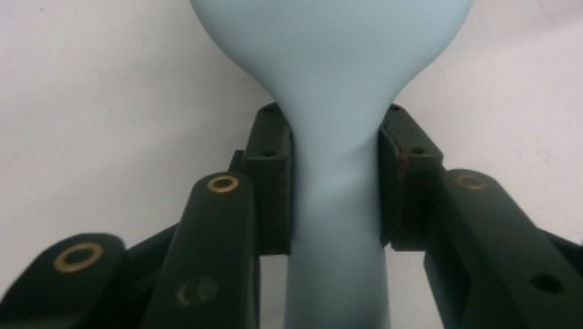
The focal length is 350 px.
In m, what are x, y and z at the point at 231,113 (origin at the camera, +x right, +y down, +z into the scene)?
(-0.024, -0.020, 0.141)

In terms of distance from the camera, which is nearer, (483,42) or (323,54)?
(323,54)

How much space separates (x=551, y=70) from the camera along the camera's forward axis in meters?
0.147

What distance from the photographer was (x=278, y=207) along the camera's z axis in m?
0.080

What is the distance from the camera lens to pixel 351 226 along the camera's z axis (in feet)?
0.270

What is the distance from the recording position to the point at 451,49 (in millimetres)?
147

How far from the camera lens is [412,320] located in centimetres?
13.1

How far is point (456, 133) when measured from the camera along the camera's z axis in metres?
0.142

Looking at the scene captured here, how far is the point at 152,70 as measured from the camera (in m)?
0.142

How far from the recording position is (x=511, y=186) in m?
0.139

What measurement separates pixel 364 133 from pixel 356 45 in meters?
0.022

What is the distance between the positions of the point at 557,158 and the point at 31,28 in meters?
0.223

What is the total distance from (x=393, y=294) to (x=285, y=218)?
0.075 meters

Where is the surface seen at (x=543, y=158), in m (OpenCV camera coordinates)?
(0.106, -0.002, 0.141)

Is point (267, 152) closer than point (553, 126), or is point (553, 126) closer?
point (267, 152)

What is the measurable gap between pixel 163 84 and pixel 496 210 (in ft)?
0.409

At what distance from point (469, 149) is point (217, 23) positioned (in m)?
0.114

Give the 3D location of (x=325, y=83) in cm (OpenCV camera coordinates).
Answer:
(0.8, -1.8, 7.7)

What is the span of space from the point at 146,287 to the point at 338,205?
4.3 centimetres

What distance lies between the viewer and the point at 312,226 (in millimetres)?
84

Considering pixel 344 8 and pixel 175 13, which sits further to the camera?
pixel 175 13
